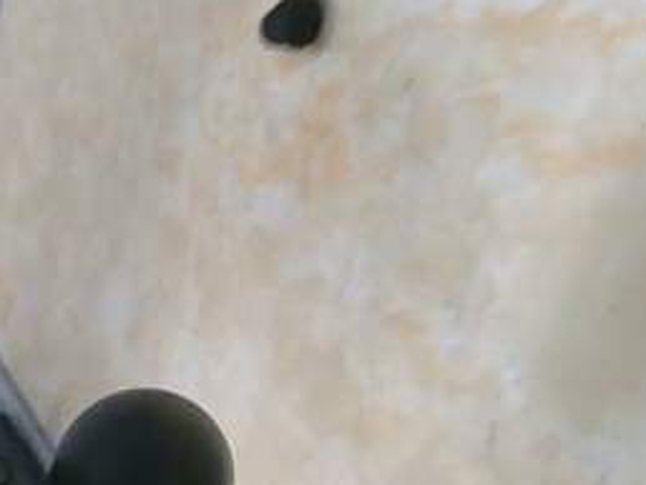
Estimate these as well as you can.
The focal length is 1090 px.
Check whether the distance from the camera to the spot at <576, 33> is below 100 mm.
no

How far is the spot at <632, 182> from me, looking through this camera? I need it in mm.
around 281 mm

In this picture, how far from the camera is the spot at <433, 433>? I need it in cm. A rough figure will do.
around 33 cm

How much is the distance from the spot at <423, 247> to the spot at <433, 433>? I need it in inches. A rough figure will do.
around 2 in

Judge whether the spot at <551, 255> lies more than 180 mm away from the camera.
yes

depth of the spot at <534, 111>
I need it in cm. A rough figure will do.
around 31 cm

